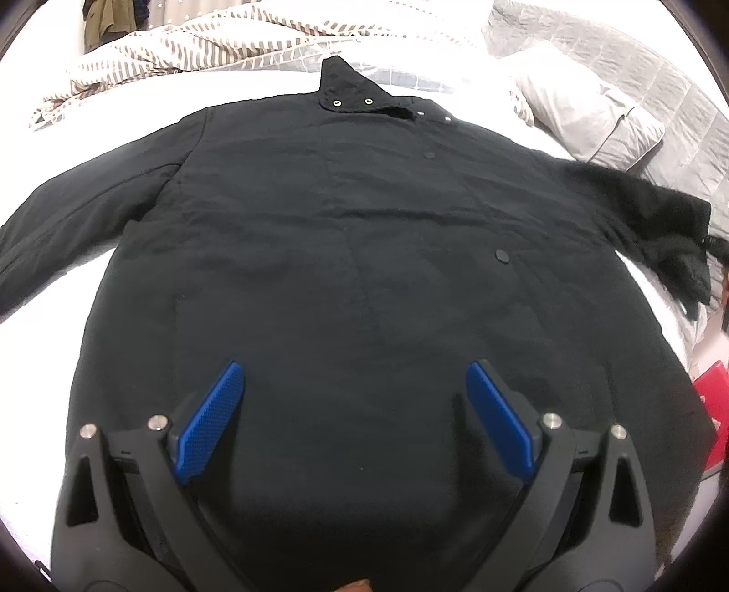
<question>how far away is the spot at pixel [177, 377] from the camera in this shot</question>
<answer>About 130 millimeters.</answer>
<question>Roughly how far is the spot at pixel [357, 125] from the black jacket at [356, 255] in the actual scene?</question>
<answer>About 248 millimeters.</answer>
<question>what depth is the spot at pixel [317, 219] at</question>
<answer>About 225 millimeters.</answer>
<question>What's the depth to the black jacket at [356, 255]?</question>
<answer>About 211 millimeters.</answer>
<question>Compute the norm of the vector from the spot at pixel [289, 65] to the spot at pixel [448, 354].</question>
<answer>About 725 millimeters.</answer>
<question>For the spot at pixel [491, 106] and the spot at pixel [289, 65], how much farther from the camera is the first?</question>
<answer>About 110 millimeters.</answer>
